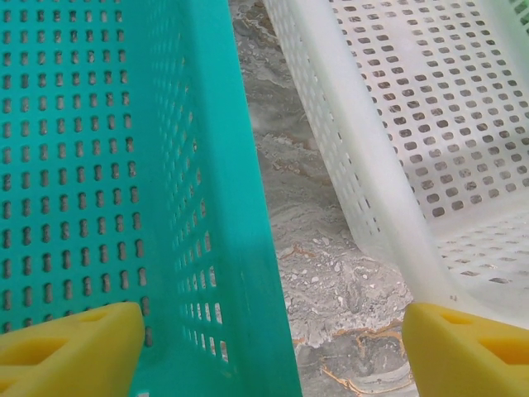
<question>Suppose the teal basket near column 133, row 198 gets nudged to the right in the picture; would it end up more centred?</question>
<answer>yes</answer>
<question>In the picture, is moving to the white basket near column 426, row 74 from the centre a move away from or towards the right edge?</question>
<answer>towards</answer>
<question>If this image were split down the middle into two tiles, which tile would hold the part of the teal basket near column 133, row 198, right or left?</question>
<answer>left</answer>
